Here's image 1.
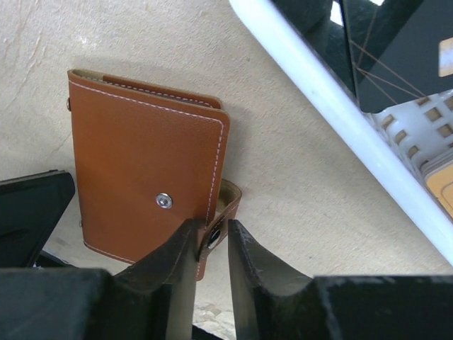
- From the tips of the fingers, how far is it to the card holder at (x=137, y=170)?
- 46 millimeters.
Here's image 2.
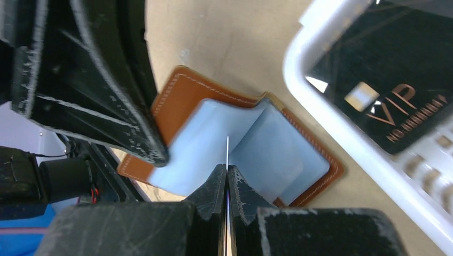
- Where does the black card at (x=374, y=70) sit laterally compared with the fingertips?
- Right by 65 millimeters.
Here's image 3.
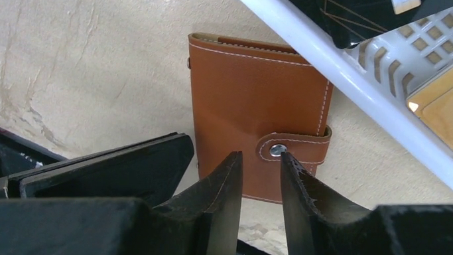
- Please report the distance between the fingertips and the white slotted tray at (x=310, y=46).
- 67 millimeters.
